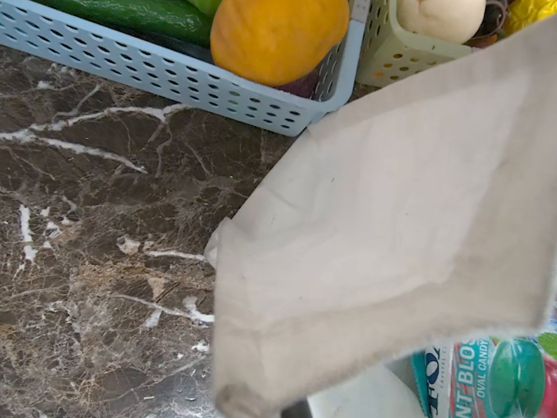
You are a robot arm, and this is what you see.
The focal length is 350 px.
What is the distance between the camera and point (115, 248) in mm? Answer: 264 millimeters.
What's the distance from my viewpoint to point (480, 414) in mm? Answer: 234 millimeters.
From the camera, how far is point (197, 163) in mm? Answer: 285 millimeters.
What's the camera depth reading for point (271, 125) in mm? Answer: 281 millimeters.
If I'm looking through this camera, how far away is point (24, 62) in mm? Answer: 268 millimeters.
Tell me the distance from the viewpoint to point (161, 255). Answer in mm. Answer: 270 millimeters.
What's the range from the camera to point (136, 68) in mm? Answer: 242 millimeters.
